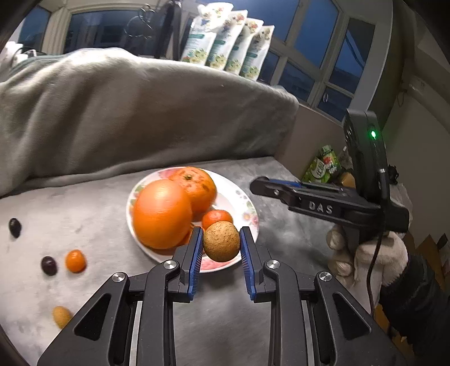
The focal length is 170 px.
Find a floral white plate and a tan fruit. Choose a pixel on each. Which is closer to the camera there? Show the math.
Floral white plate: at (232, 200), depth ≈ 27.5 cm
Tan fruit: at (221, 239), depth ≈ 10.9 cm
Compare the depths: 10.9 < 27.5
Closer: tan fruit
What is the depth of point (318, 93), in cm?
153.6
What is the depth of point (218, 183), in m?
0.289
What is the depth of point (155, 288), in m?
0.062
